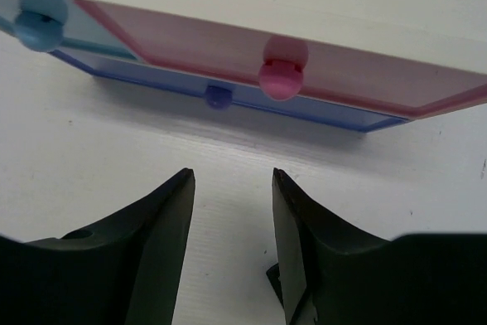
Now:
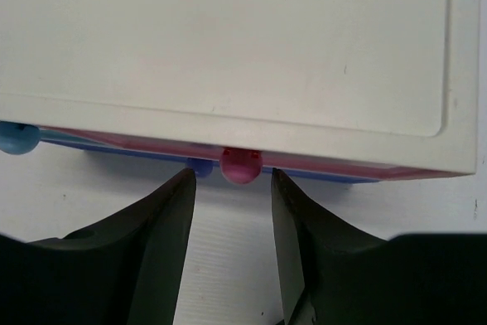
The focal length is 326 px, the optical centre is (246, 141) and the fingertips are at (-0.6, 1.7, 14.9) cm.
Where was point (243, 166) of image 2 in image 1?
[286, 78]
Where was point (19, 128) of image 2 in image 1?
[43, 19]
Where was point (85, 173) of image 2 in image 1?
[94, 100]
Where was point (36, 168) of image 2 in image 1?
[41, 91]
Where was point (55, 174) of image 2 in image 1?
[63, 99]
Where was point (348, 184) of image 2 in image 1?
[362, 133]
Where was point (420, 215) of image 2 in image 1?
[428, 168]
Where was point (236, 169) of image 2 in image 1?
[278, 81]
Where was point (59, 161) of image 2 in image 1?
[66, 86]
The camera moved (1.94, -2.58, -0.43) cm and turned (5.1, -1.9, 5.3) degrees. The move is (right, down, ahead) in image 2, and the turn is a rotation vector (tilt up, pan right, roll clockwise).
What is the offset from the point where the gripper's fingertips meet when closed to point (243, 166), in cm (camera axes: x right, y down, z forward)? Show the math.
Match in image 1: (286, 78)
Lens distortion: small
With the camera's turn undone = (286, 78) rotated by (-5.1, 1.9, -5.3) degrees = (292, 104)
Parallax in y = 104 - 166 = -62 px
Pixels from centre = 104 - 141 = -37 px
Depth = (focal length × move down - pixels from centre × move ahead) / parallax = (326 × (-2.58) - (-37) × (-0.43)) / (-62) = (-841.08 - 15.91) / (-62) = -856.99 / (-62) = 13.8 cm
Right of the camera = (x - centre x) × depth / focal length = (243 - 246) × 13.8 / 326 = -0.1 cm
Down from the camera = (y - centre y) × depth / focal length = (166 - 141) × 13.8 / 326 = 1.1 cm
From the fingertips = (right, down, depth) - fingertips = (-0.1, 1.1, 13.8) - (-0.6, 1.7, 14.9) = (0.5, -0.6, -1.1) cm
Between the fingers? maybe
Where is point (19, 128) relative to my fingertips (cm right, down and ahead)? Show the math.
Match in image 1: (43, 19)
Lens distortion: small
With the camera's turn undone = (43, 19) rotated by (-5.1, 1.9, -5.3) degrees = (54, 71)
Parallax in y = 71 - 128 = -57 px
Pixels from centre = 71 - 141 = -70 px
Depth = (focal length × move down - pixels from centre × move ahead) / parallax = (326 × (-2.58) - (-70) × (-0.43)) / (-57) = (-841.08 - 30.1) / (-57) = -871.18 / (-57) = 15.3 cm
Right of the camera ≈ -10.8 cm
Down from the camera ≈ -0.7 cm
From the fingertips = (right, down, depth) - fingertips = (-10.8, -0.7, 15.3) - (-0.6, 1.7, 14.9) = (-10.2, -2.4, 0.4) cm
Between the fingers? no
